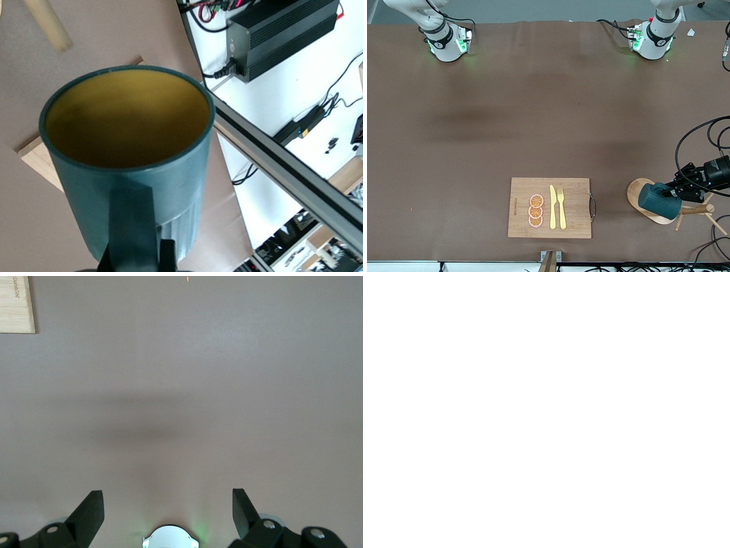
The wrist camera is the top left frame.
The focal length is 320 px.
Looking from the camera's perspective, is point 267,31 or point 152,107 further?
point 267,31

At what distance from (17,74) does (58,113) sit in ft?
0.96

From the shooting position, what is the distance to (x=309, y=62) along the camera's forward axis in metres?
0.85

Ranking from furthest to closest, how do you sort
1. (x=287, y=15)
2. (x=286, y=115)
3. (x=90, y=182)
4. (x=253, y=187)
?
1. (x=253, y=187)
2. (x=286, y=115)
3. (x=287, y=15)
4. (x=90, y=182)

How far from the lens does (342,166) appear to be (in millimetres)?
1657

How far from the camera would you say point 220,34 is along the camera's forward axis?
1.959ft

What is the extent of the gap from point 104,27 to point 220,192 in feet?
2.16

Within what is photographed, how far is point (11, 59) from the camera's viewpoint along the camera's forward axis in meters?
0.39

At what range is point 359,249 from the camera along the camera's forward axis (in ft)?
1.33

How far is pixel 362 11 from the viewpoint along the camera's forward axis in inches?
33.50

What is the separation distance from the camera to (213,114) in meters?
0.15

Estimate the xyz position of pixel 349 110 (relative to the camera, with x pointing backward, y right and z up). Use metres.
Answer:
(-1.233, 0.621, 0.094)

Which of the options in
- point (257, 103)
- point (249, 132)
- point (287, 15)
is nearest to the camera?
point (249, 132)

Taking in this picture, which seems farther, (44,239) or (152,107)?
(44,239)

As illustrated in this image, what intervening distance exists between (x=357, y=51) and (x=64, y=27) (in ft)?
2.89

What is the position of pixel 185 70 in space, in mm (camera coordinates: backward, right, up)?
(-577, 6, 117)

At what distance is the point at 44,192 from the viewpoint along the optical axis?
1.784 feet

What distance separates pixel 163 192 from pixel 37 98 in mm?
368

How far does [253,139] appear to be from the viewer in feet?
1.76

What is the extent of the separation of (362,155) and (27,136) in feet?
5.30

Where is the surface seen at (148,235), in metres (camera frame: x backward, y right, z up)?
(-0.116, -0.012, -0.037)

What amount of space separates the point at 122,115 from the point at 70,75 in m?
0.30

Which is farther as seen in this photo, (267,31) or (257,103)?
(257,103)
